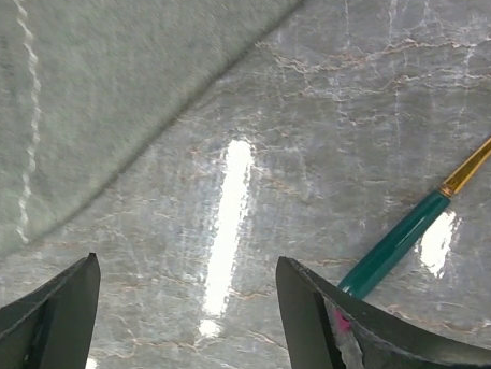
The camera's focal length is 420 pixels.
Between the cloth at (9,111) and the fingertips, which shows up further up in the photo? the cloth at (9,111)
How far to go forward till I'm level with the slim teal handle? 53 mm
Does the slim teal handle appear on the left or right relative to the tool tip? right
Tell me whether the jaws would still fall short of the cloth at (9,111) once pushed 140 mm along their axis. yes
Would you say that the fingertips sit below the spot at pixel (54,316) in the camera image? no
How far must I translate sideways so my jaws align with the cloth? 154 mm left
